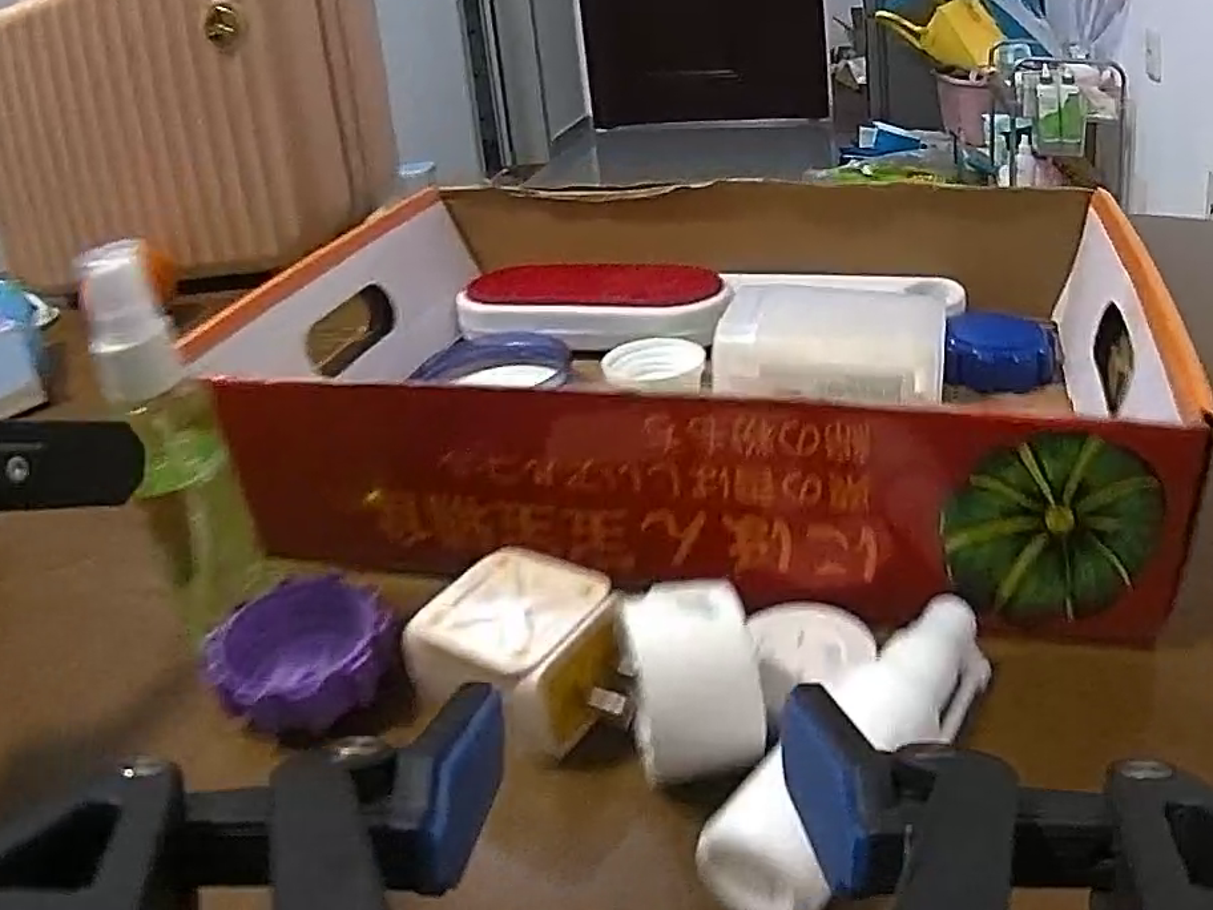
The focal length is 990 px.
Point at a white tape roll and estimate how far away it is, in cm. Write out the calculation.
Position in the image: (689, 649)
Edge pixels: (677, 584), (708, 774)
Span in pixels = sqrt((708 - 677)^2 + (774 - 584)^2) = 193 px
Physical span ≈ 4.3 cm
Depth = focal length * physical span / span in pixels = 990 * 4.3 / 193 = 22.1 cm
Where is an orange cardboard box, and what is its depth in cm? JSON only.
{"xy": [1058, 523], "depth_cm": 23.0}
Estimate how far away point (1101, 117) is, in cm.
173.6
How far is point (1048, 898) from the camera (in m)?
0.168
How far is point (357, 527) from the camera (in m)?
0.300
